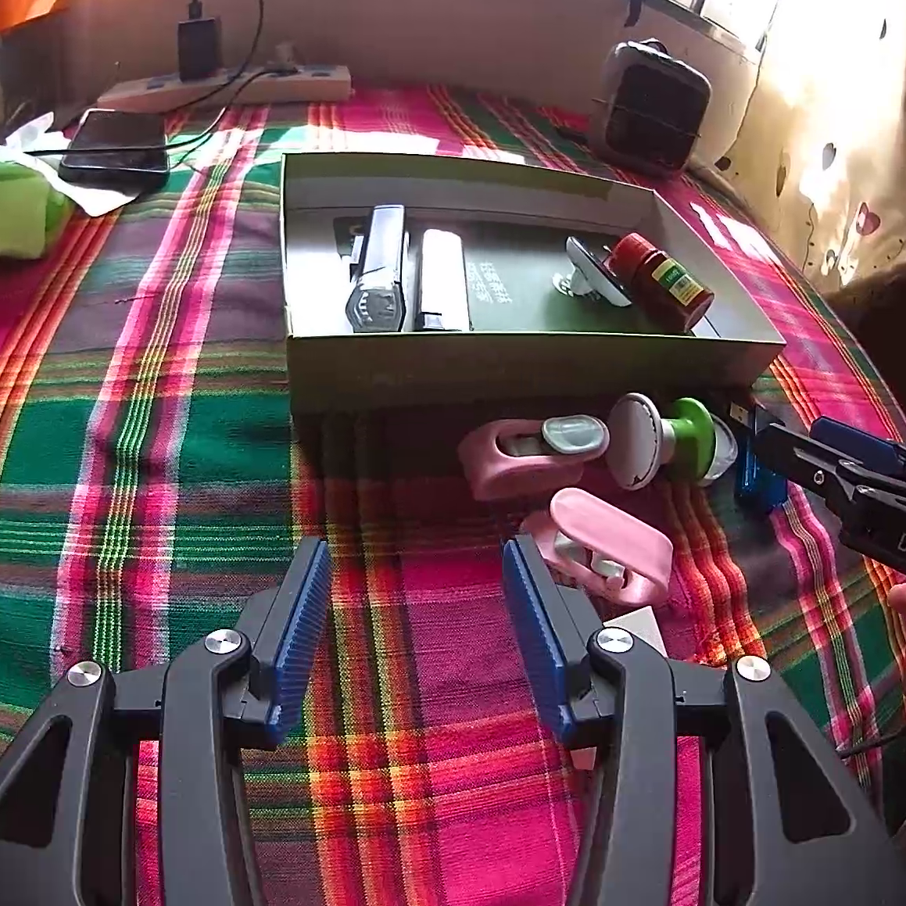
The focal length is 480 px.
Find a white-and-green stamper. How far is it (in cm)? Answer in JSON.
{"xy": [672, 441], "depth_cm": 15.3}
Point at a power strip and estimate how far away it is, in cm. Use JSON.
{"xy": [234, 84], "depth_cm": 34.9}
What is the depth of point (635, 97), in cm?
34.7
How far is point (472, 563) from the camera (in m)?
0.141
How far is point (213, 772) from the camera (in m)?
0.047
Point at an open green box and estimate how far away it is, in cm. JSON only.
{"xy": [492, 365], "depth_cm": 16.0}
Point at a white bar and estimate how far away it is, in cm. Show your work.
Pixel: (443, 277)
Opposite edges: (418, 278), (466, 280)
Span in the image = sqrt((466 - 418)^2 + (280 - 278)^2) = 48 px
True span: about 2.1 cm
Distance from the camera = focal length * true span / span in the image = 480 * 2.1 / 48 = 21.0 cm
